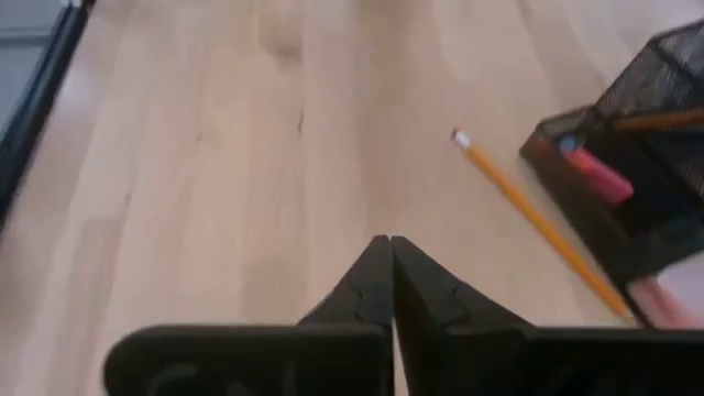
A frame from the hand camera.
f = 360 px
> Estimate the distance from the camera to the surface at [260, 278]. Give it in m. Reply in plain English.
The camera sees the surface at [260, 278] at a depth of 0.254 m.
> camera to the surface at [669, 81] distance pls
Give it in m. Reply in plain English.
The image puts the surface at [669, 81] at a depth of 0.223 m.
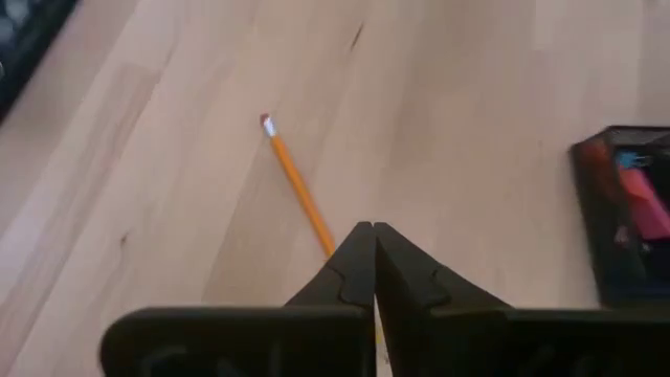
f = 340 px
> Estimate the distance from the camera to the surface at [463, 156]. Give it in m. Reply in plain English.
The camera sees the surface at [463, 156] at a depth of 0.261 m.
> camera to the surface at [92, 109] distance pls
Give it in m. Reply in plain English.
The image puts the surface at [92, 109] at a depth of 0.253 m.
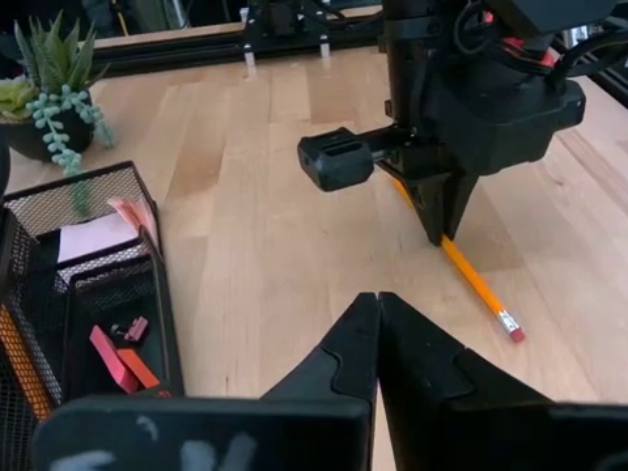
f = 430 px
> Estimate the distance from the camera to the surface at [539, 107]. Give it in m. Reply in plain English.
The camera sees the surface at [539, 107] at a depth of 0.214 m.
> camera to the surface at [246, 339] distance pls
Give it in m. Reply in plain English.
The image puts the surface at [246, 339] at a depth of 0.272 m.
